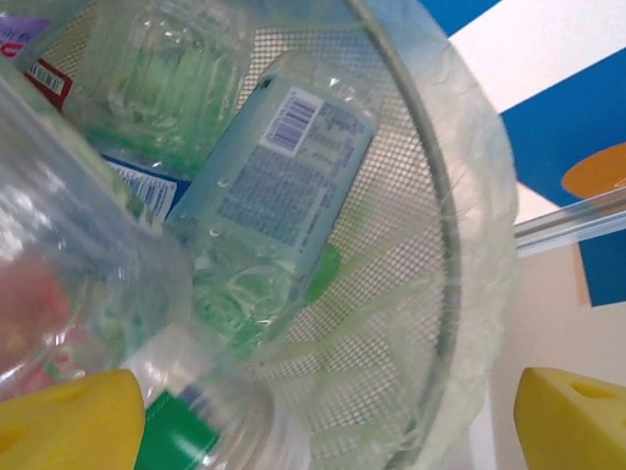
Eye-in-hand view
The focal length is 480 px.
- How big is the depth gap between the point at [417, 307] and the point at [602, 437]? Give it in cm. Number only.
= 14.2
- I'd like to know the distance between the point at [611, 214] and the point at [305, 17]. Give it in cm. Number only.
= 58.1
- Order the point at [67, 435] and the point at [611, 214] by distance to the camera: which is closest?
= point at [67, 435]
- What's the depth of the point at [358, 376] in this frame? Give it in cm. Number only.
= 19.9
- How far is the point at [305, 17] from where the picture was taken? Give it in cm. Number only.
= 23.5
